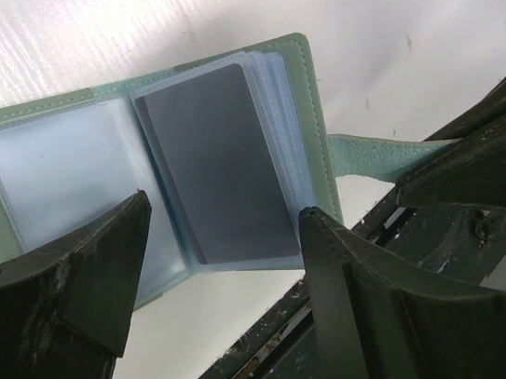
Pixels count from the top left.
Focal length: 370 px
Left or right: where is the small strap at <383, 160> relative to the jaws?
right
Camera-to-small strap at <383, 160> range, in inches? No need to be exact.
6
